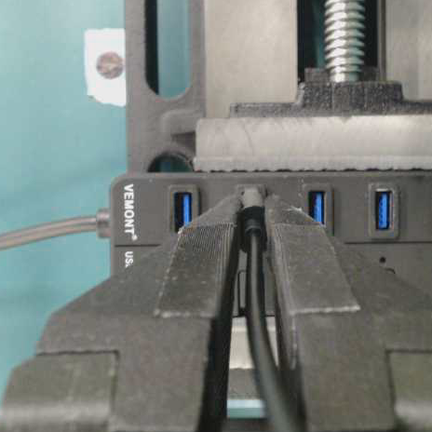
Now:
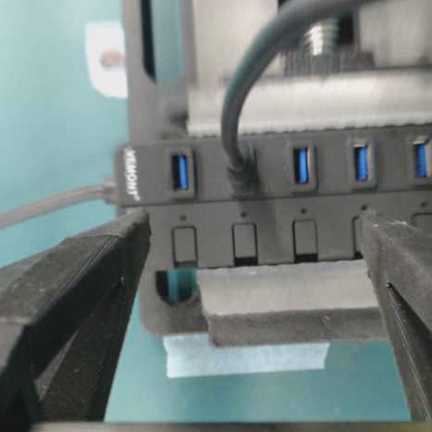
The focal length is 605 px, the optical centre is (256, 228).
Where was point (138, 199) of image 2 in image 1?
[135, 238]
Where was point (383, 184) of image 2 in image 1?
[405, 235]
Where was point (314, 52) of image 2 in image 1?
[336, 79]
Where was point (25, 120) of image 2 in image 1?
[14, 127]
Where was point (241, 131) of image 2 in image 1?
[252, 167]
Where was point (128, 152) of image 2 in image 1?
[127, 186]
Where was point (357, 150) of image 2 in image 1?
[380, 195]
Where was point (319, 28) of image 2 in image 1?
[343, 52]
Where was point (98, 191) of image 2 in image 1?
[91, 223]
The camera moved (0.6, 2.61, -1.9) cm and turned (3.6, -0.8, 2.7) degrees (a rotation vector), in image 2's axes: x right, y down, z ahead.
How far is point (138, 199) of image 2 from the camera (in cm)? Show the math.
In image 1: (135, 238)
Lens distortion: small
Without the rotation = (135, 238) rotated by (-3.6, 0.8, -2.7) degrees = (145, 282)
Parallax in y = 282 - 199 = 83 px
Pixels from centre = 282 - 228 = 54 px
Depth = (focal length * move down - pixels from centre * move ahead) / parallax = (605 * 2.61 - 54 * (-1.9)) / 83 = (1579.05 - (-102.6)) / 83 = 1681.65 / 83 = 20.3 cm
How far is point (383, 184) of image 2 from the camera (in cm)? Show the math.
In image 1: (405, 235)
Lens distortion: small
Without the rotation = (405, 235) rotated by (-3.6, 0.8, -2.7) degrees = (415, 266)
Parallax in y = 266 - 184 = 82 px
Pixels from centre = 266 - 228 = 38 px
Depth = (focal length * move down - pixels from centre * move ahead) / parallax = (605 * 2.61 - 38 * (-1.9)) / 82 = (1579.05 - (-72.2)) / 82 = 1651.25 / 82 = 20.1 cm
